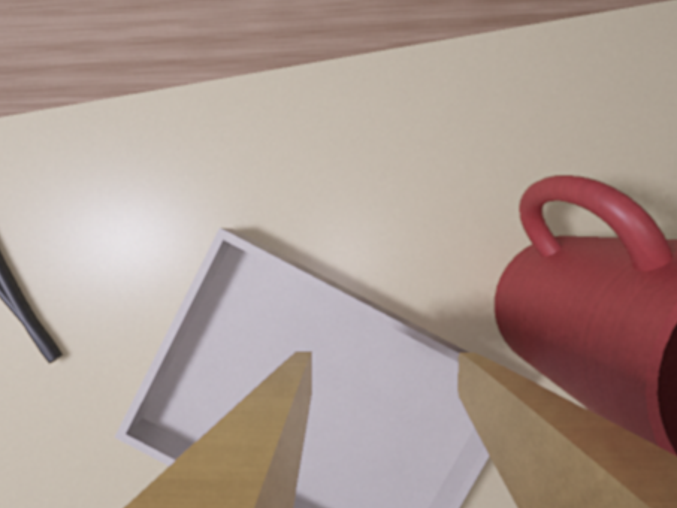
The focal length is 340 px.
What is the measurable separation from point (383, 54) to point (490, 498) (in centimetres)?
25.8

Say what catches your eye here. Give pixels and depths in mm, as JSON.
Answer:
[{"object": "mug", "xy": [622, 318], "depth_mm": 103}, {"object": "tray", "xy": [363, 401], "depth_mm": 192}]

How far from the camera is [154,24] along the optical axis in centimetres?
18.4

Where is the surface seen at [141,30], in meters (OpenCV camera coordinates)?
(-0.109, -0.125, 0.185)

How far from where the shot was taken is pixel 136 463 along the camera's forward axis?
203 mm

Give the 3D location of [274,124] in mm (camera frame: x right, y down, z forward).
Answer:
(-35, -72, 184)

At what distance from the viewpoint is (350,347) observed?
190 millimetres

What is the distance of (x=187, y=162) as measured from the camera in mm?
188

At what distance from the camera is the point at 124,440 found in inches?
7.17

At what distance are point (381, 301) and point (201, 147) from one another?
13.3 centimetres

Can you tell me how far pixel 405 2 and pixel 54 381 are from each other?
29.4 cm

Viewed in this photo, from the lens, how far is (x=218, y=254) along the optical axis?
0.18 meters

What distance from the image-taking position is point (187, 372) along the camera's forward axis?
0.637 ft

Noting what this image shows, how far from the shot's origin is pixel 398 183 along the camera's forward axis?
0.605ft

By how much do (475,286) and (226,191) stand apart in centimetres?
14.9
